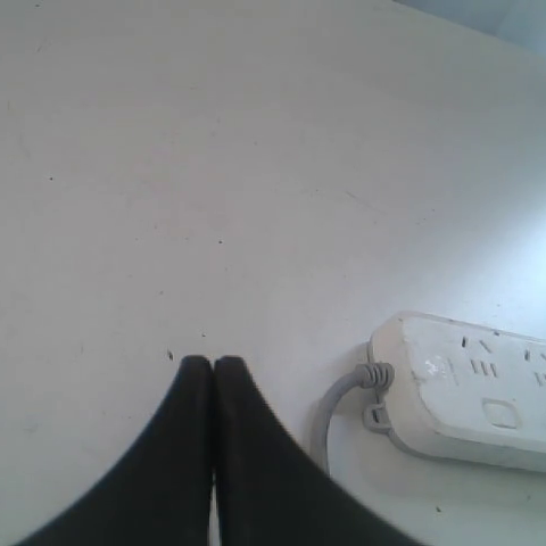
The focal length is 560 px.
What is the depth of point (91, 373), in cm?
22.2
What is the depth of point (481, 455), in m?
0.26
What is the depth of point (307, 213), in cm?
34.4
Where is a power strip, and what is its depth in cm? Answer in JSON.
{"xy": [478, 393], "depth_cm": 25.9}
